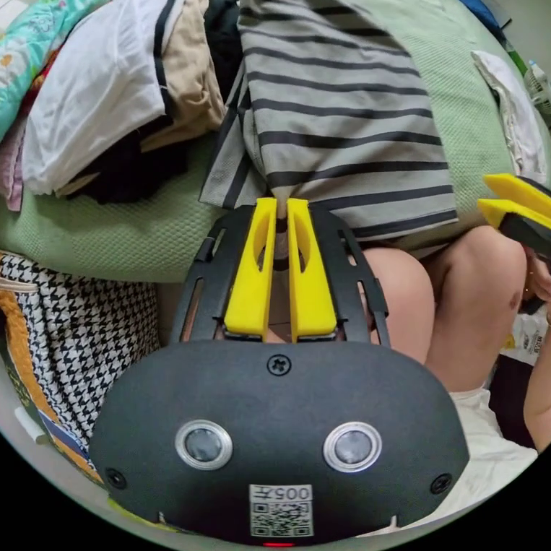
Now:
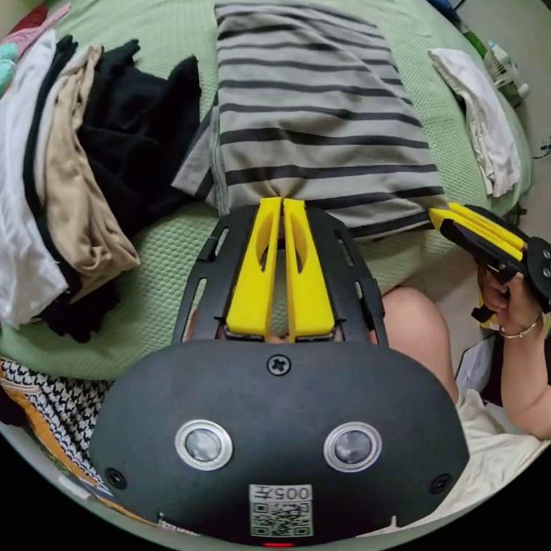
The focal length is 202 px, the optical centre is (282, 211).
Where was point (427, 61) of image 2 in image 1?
[469, 59]
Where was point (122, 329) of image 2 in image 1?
[176, 202]
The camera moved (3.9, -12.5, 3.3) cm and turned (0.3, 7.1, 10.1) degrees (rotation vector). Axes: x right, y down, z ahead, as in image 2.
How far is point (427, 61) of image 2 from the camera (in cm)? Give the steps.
Match in image 1: (469, 59)
Lens distortion: too large to triangulate
Depth by eye ≈ 31.5 cm
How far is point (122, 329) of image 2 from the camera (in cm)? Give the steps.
Match in image 1: (176, 202)
Lens distortion: too large to triangulate
Depth by eye ≈ 16.9 cm
